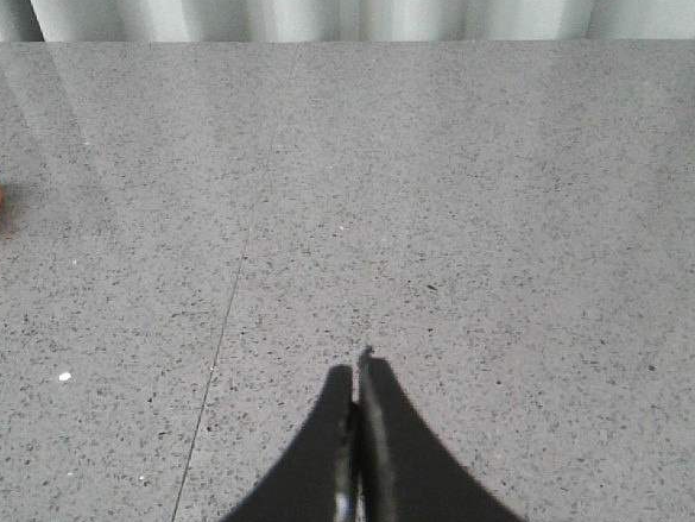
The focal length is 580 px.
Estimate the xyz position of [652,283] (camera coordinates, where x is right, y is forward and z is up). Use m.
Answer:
(0.187, 0.361, -0.014)

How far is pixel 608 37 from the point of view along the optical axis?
0.64 meters

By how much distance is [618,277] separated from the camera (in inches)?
14.35

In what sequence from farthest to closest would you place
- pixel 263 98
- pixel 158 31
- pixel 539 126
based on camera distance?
1. pixel 158 31
2. pixel 263 98
3. pixel 539 126

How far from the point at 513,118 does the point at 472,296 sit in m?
0.22

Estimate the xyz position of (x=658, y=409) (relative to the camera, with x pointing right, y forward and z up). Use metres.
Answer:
(0.157, 0.299, -0.075)

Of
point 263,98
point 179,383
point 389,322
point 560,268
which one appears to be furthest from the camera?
point 263,98

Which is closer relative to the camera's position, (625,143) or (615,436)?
(615,436)

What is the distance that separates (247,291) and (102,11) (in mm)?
454

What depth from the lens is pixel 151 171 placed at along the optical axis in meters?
0.46

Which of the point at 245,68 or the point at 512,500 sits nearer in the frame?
the point at 512,500

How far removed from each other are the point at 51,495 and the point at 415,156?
12.95 inches

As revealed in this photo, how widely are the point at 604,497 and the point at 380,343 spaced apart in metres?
0.13

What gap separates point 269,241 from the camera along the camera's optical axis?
1.294ft

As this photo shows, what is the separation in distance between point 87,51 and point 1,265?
0.32 meters

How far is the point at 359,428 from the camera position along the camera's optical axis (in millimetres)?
90

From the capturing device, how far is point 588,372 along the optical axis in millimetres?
315

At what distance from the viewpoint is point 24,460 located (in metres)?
0.29

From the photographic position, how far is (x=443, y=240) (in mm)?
392

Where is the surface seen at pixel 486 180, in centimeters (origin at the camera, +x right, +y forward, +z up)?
(10.5, 43.9, 6.1)

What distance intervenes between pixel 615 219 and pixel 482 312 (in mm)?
134

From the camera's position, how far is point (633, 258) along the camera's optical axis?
37.6 cm

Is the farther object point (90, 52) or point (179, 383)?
point (90, 52)
